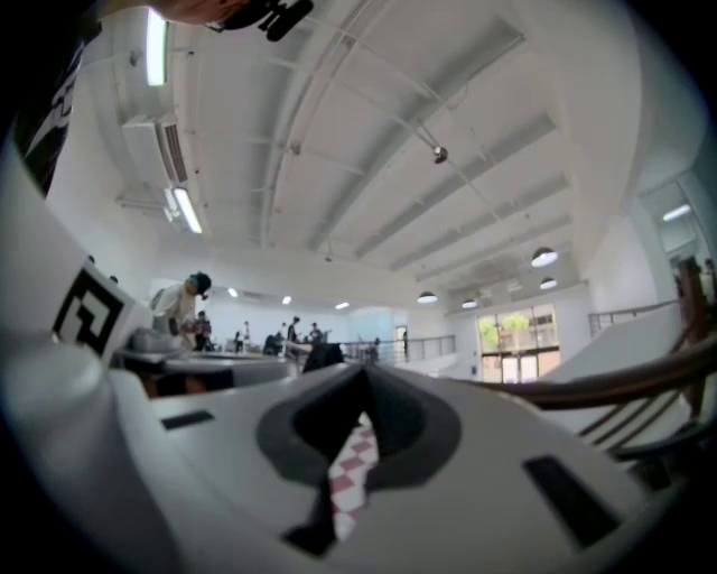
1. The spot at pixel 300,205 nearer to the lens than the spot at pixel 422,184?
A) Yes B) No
B
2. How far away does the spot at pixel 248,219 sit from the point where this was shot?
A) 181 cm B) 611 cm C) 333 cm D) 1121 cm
C
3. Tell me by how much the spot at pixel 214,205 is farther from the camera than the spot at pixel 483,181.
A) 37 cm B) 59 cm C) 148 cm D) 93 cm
A
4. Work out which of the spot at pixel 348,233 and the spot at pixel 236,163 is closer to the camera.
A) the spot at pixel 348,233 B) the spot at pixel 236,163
B
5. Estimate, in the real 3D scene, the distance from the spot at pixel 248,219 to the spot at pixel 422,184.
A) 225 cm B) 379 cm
B
